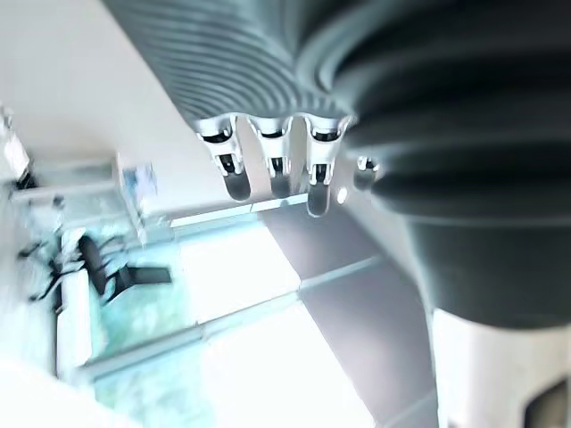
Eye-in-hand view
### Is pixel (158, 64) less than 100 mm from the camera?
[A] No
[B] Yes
[B]

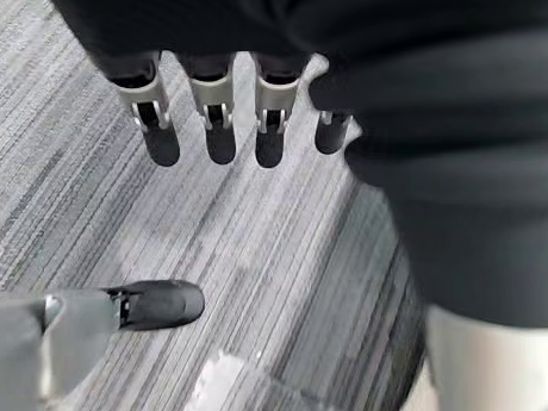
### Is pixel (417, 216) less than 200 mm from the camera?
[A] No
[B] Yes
[B]

